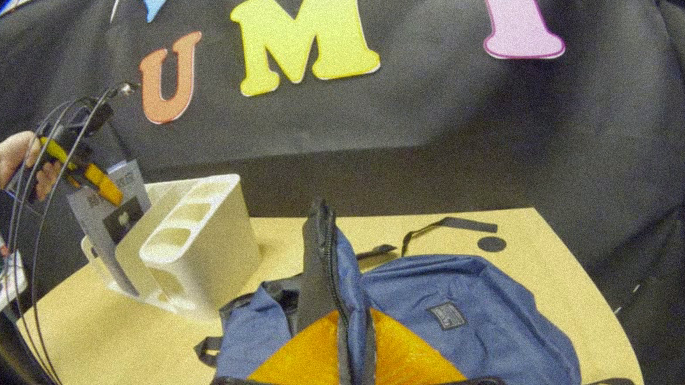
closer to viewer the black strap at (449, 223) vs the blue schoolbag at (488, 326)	the blue schoolbag
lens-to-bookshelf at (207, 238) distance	383mm
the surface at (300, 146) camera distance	663mm
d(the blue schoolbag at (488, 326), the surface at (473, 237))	288mm
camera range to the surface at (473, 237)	530mm
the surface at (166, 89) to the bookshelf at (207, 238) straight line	692mm
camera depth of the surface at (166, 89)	752mm
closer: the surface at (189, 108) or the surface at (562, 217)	the surface at (562, 217)
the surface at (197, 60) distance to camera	680mm
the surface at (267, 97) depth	651mm
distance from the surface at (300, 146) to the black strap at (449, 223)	388mm
